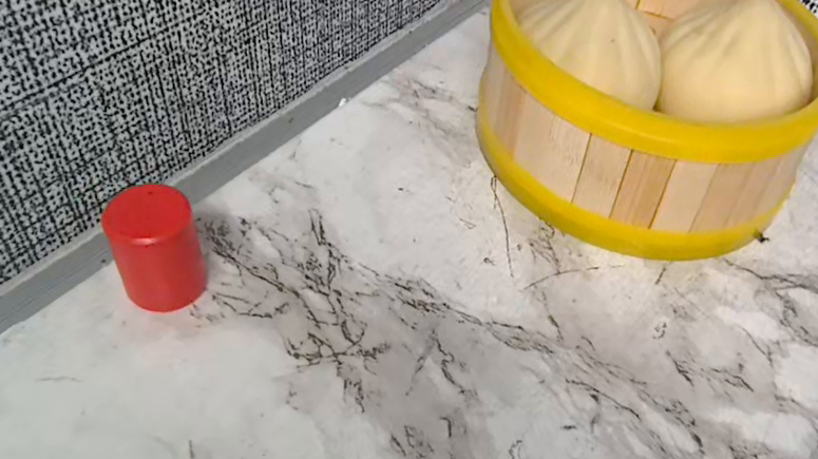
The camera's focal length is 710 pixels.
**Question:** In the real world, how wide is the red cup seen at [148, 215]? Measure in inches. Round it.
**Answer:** I'd put it at 1 in.

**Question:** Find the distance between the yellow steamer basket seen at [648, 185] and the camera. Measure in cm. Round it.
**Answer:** I'd estimate 30 cm.

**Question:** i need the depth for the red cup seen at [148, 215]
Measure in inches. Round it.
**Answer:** 10 in from the camera.

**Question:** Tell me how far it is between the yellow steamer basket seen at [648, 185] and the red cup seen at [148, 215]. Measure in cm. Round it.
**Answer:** 19 cm or so.

